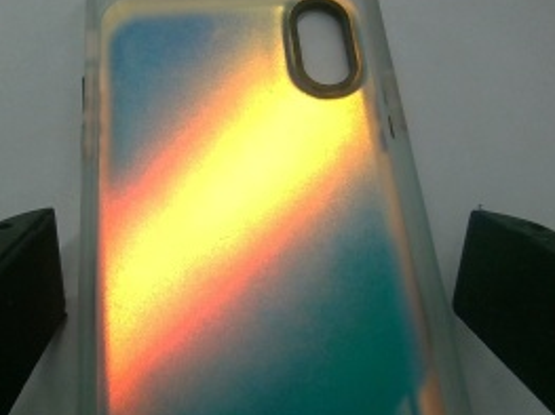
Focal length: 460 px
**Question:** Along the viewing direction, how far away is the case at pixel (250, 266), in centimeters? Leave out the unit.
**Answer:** 10.3

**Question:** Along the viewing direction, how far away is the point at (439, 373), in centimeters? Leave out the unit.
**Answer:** 10.1

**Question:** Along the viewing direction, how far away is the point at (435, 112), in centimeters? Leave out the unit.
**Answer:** 12.6

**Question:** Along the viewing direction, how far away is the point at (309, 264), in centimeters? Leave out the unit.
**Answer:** 10.5

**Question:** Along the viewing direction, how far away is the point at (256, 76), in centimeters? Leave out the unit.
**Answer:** 12.2

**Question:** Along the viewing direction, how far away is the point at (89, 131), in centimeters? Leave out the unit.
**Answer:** 10.9

